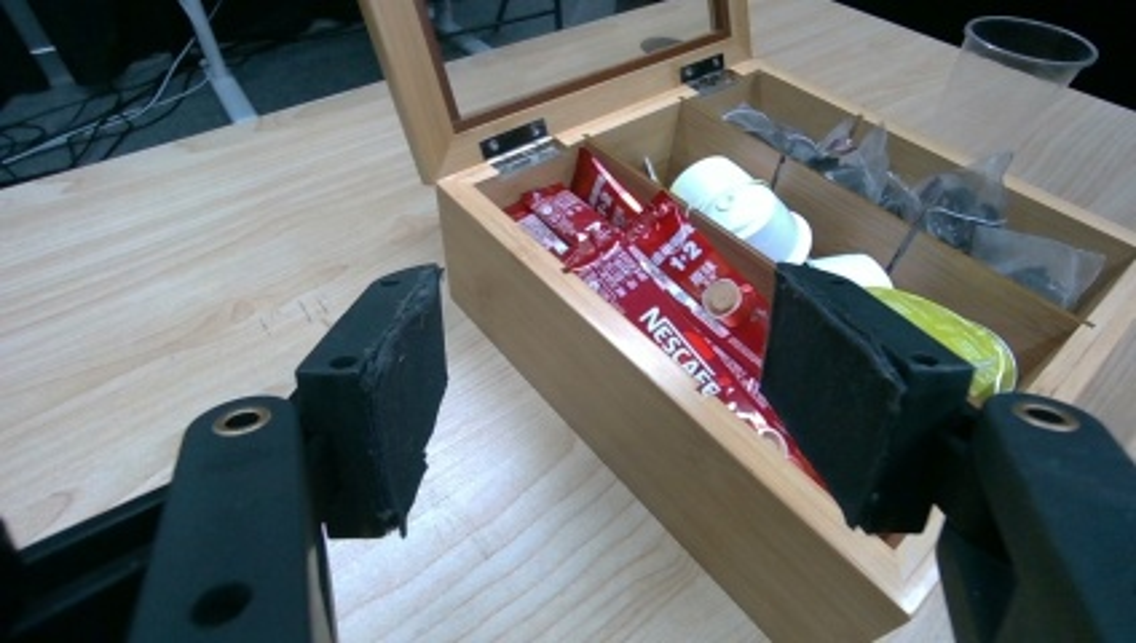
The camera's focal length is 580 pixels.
Input: If the image were flipped horizontally, which would be further left, the lid or the tea bag packet at (1051, 266)?
Output: the tea bag packet
Input: Would cropping away the left half of the photo leave the part of the box at (826, 582) in it?
Output: yes
Input: From which side should air be blown at the box at (826, 582) to move it away from the photo's middle, right or left?
Output: left
Input: To keep a tool well away from the tea bag packet at (1051, 266), on which side of the lid should it wait, left or right in the image?
Output: left
Input: Which of the lid or the tea bag packet at (1051, 266) would a wiper moving upward from the image's bottom border reach sooner?
Output: the tea bag packet
